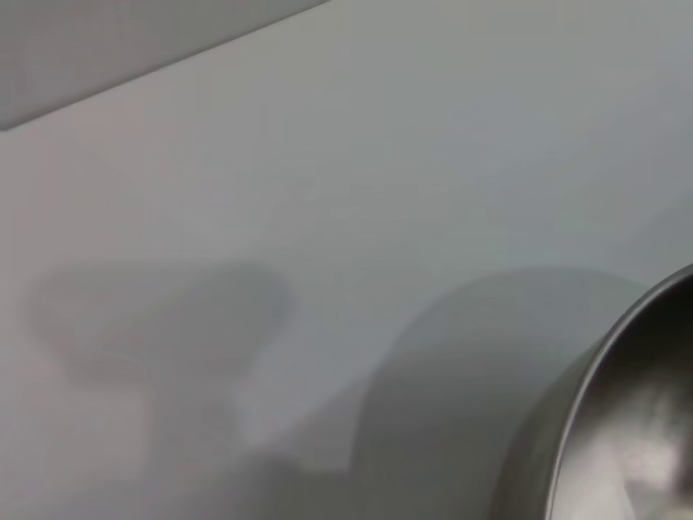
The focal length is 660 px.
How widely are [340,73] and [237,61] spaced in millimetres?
59

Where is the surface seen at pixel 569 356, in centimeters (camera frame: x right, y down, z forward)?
(11.0, 4.5, 31.9)

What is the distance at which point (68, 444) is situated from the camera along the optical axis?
274mm

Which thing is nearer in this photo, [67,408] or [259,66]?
[67,408]

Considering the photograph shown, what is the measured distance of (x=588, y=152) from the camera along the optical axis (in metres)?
0.375

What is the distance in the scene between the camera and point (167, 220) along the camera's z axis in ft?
1.073

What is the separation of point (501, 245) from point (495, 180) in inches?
1.58

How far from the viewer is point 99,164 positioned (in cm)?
33.7

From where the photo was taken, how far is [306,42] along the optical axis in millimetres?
390

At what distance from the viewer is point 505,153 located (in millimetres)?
368

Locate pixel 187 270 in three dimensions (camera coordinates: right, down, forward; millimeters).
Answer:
(-73, 4, 316)

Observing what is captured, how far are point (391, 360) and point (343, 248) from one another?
0.202 feet

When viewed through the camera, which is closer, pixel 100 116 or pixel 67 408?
pixel 67 408

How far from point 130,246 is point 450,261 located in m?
0.158

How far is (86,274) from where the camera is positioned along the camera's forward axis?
0.310 m

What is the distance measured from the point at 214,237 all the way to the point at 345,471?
0.419 feet

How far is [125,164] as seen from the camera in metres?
0.339

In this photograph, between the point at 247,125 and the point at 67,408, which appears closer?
the point at 67,408

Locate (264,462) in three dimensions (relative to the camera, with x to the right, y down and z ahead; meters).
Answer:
(-0.031, 0.084, 0.280)

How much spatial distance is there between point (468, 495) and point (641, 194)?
0.638 feet

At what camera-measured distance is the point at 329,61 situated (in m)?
0.385
